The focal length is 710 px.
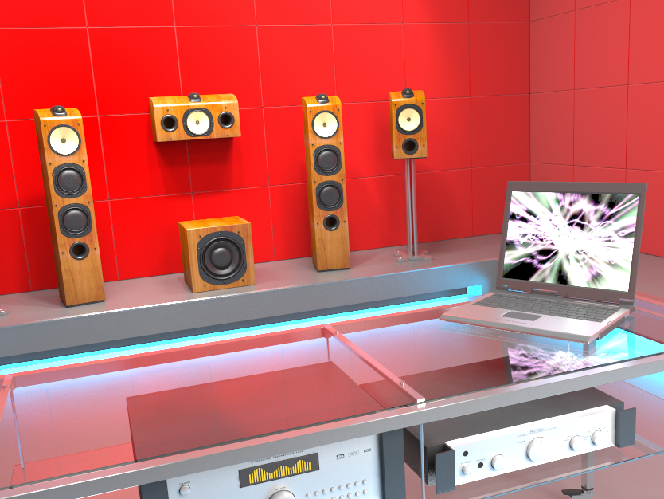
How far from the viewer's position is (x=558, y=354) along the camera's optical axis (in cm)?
134

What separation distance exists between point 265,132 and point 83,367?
3.28 meters

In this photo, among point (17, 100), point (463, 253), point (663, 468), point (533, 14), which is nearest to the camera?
point (663, 468)

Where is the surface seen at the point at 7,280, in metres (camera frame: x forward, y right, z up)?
(4.19, -1.91, -0.18)

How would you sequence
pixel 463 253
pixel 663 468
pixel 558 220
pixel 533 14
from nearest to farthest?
pixel 558 220, pixel 663 468, pixel 463 253, pixel 533 14

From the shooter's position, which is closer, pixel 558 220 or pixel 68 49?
pixel 558 220

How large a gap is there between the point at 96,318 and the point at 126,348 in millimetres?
302

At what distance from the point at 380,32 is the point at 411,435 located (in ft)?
12.6

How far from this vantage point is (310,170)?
4.21m

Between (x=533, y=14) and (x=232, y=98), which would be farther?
(x=533, y=14)

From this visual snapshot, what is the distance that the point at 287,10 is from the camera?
14.7 feet

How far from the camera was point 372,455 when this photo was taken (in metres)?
1.19

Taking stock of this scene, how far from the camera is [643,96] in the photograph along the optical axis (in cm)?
412

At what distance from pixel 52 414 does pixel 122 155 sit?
10.8ft

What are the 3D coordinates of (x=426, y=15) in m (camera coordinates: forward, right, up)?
(4.80, 0.64, 1.58)

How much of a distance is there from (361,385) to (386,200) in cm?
373

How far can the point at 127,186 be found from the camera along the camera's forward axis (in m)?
4.33

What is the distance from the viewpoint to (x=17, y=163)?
412cm

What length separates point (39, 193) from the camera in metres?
4.17

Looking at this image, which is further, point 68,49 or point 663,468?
point 68,49

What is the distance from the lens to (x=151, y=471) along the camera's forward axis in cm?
102

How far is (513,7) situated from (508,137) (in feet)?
2.95

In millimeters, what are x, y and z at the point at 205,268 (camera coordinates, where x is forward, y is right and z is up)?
(3952, -704, -105)
